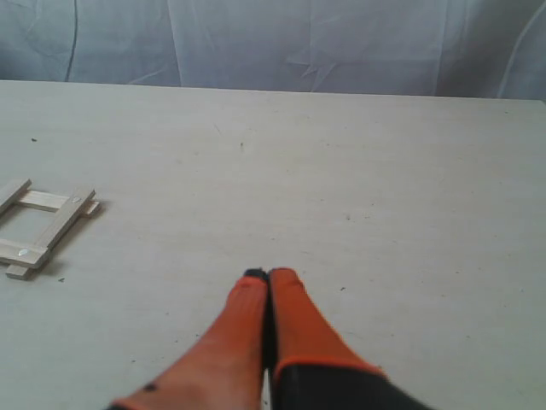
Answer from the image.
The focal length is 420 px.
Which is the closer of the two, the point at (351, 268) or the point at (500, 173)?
The point at (351, 268).
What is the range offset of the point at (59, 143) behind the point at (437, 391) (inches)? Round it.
10 inches.
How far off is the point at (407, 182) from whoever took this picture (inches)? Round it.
18 inches.
